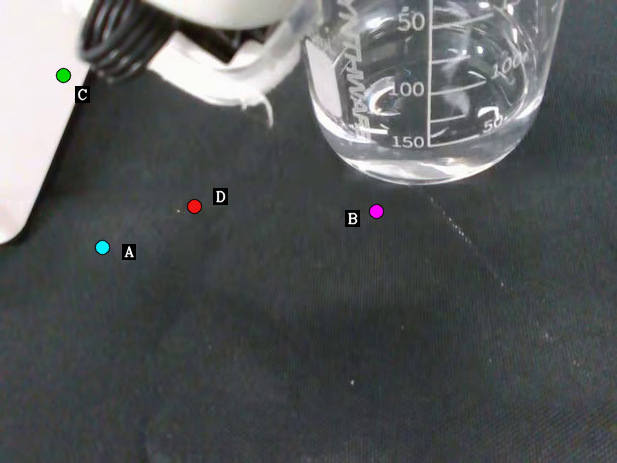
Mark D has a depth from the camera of 17 centimetres.
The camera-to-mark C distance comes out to 18 centimetres.
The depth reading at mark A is 16 centimetres.
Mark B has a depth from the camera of 16 centimetres.
